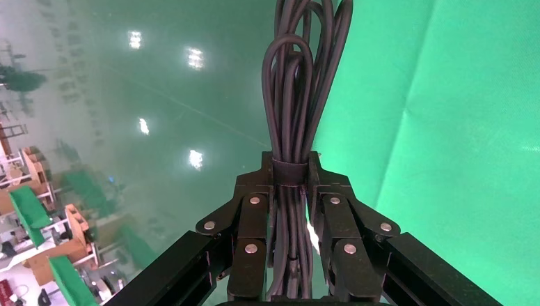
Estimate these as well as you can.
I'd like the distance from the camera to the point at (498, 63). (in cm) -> 27.9 cm
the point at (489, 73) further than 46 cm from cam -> no
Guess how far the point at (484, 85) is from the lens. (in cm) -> 29.0 cm
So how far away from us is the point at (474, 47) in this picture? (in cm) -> 28.6 cm
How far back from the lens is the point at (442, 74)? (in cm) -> 31.0 cm
